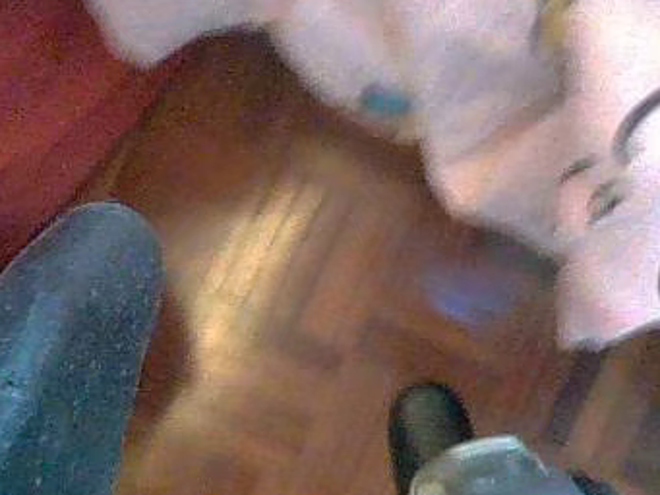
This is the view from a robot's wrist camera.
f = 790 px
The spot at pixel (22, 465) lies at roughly 6.4cm from the camera.
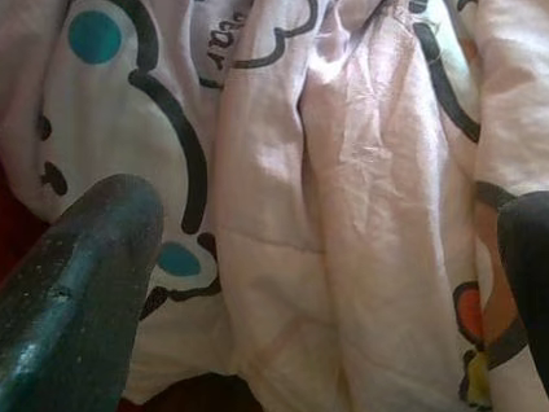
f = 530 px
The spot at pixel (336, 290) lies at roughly 26.4cm from the camera.
